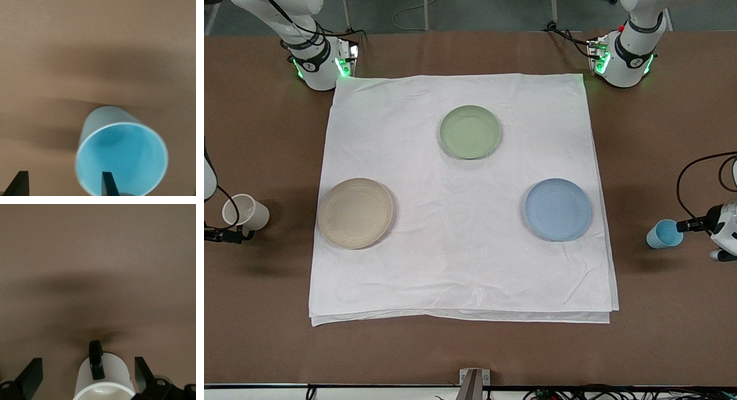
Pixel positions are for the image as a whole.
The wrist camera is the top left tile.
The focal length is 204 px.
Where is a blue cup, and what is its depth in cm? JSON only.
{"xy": [122, 153], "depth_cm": 23.6}
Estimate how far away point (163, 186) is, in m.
0.273
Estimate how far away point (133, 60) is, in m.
0.223
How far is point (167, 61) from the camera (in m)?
0.224
